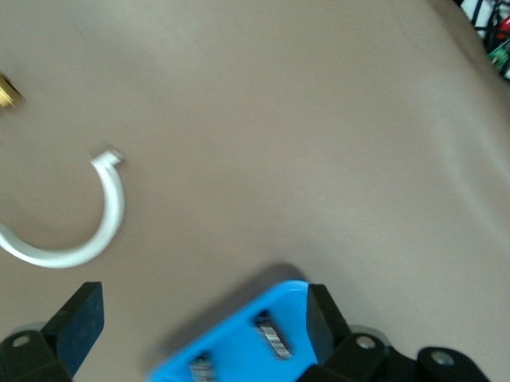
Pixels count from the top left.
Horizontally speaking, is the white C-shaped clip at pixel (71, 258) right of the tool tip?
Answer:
no
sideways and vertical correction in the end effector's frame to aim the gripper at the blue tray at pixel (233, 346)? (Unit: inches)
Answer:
The in-plane displacement from the gripper axis to the blue tray at pixel (233, 346) amounts to 0.7 in to the right and 8.0 in down.
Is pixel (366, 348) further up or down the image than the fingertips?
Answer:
Pixel (366, 348) is further down in the image.
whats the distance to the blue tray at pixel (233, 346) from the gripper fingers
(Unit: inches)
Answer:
Looks like 14.0 in.
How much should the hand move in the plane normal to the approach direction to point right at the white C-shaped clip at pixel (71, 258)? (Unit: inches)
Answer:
It's 7.1 in to the left and 2.6 in down.
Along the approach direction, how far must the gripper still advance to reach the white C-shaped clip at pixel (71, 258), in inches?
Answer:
About 9.8 in, forward only.
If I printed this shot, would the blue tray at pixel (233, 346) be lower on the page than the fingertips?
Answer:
Yes.
